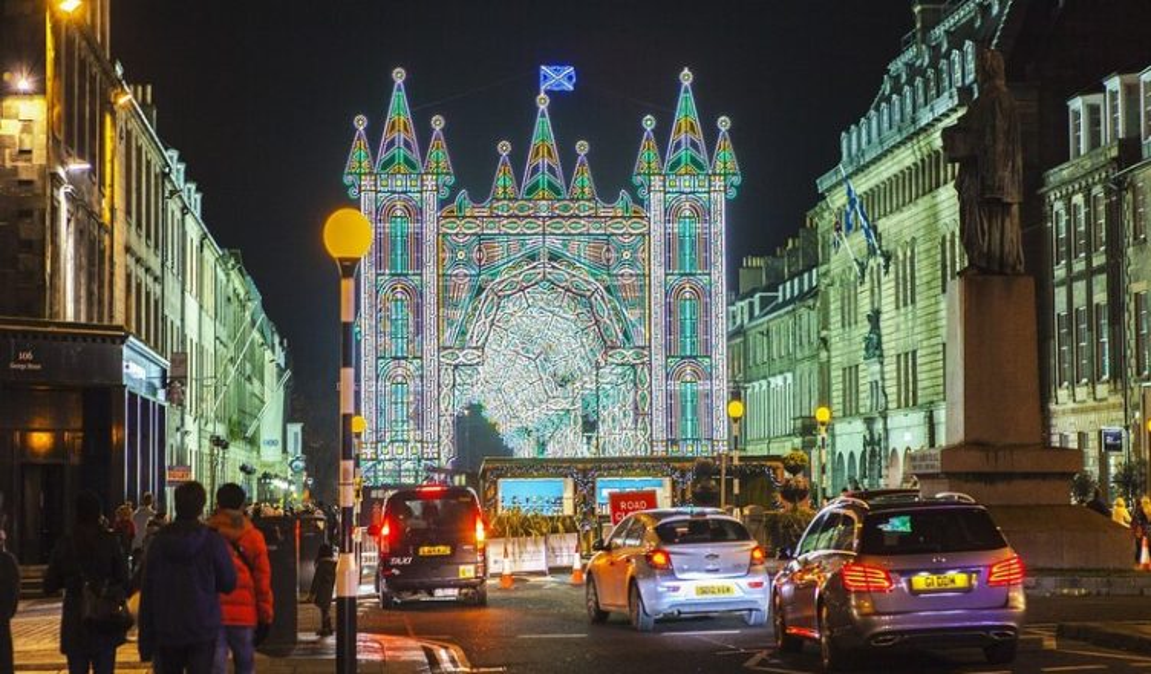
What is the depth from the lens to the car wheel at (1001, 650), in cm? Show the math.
Edge pixels: (983, 651), (1017, 651)
Physical size across the line of sight ≈ 30.8 cm
Size in pixels = 1017 - 983 = 34 px
Focal length ≈ 2010 px
Depth = focal length * physical size / size in pixels = 2010 * 30.8 / 34 = 1820.8 cm
